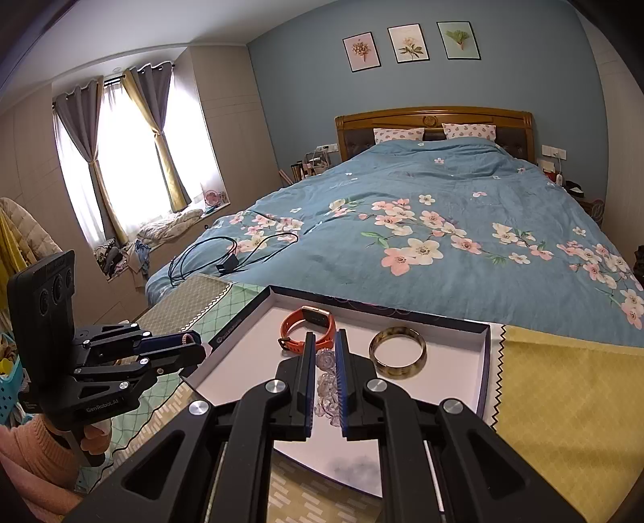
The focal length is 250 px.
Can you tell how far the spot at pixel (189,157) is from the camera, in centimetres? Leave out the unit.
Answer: 213.8
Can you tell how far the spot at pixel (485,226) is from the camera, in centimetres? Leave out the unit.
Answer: 63.1
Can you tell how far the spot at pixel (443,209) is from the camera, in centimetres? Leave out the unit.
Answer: 73.0
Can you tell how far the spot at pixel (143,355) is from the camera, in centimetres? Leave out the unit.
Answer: 14.1
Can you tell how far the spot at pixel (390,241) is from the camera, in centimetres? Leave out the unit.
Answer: 55.3
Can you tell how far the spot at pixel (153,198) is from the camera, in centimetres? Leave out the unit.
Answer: 198.4
